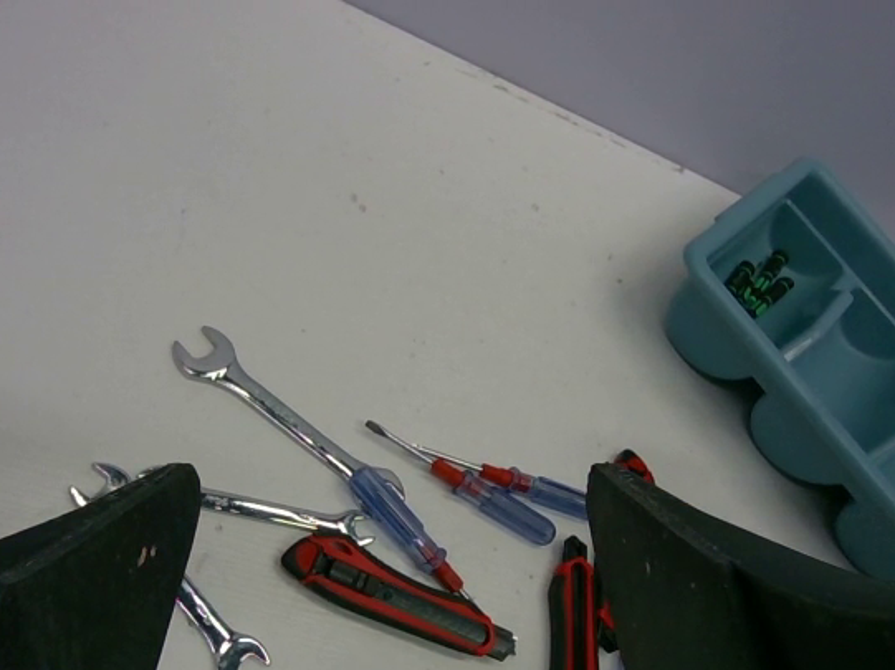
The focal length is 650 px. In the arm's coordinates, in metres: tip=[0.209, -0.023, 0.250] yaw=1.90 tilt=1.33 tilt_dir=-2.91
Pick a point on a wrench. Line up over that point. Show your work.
Wrench: pixel (230, 646)
Spot straight below the gripper: (242, 610)
Error right in the picture ≈ -0.005 m
Error up in the picture ≈ -0.021 m
Picture right, in the arm's axes = (cos(yaw), sin(yaw)) = (cos(1.90), sin(1.90)) = (-0.323, 0.946)
Picture up, in the arm's axes = (-sin(yaw), cos(yaw)) = (-0.946, -0.323)
Move = error right × picture right + error up × picture up = -0.005 × (-0.323, 0.946) + (-0.021) × (-0.946, -0.323) = (0.021, 0.002) m
New position = tip + move = (0.209, -0.023) + (0.021, 0.002) = (0.230, -0.021) m
Distance to move = √(0.021² + 0.002²) = 0.021 m
Lined up before moving (within 0.02 m)? 0.021 ≥ 0.02, so no
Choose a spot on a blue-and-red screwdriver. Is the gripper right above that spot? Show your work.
Blue-and-red screwdriver: pixel (495, 503)
Spot straight below the gripper: (242, 610)
Error right in the picture ≈ 0.167 m
Error up in the picture ≈ 0.079 m
Picture right, in the arm's axes = (cos(yaw), sin(yaw)) = (cos(1.90), sin(1.90)) = (-0.323, 0.946)
Picture up, in the arm's axes = (-sin(yaw), cos(yaw)) = (-0.946, -0.323)
Move = error right × picture right + error up × picture up = 0.167 × (-0.323, 0.946) + 0.079 × (-0.946, -0.323) = (-0.129, 0.132) m
New position = tip + move = (0.209, -0.023) + (-0.129, 0.132) = (0.080, 0.109) m
Distance to move = √((-0.129)² + 0.132²) = 0.185 m
Lined up (within 0.02 m)? 0.185 ≥ 0.02, so no
